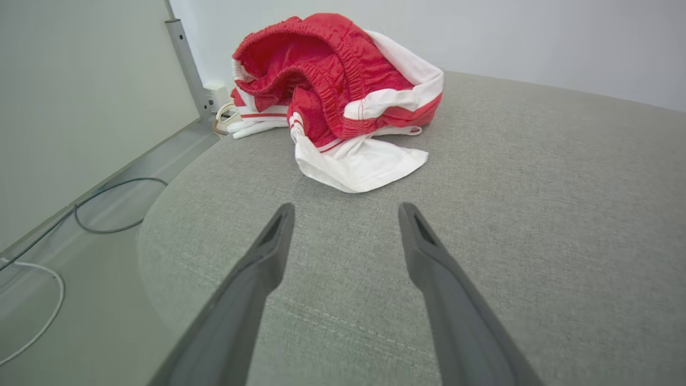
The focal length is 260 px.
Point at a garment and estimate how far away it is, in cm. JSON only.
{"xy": [332, 82], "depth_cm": 23.2}
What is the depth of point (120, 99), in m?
0.65
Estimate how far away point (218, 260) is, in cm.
19.8
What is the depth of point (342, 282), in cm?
17.6
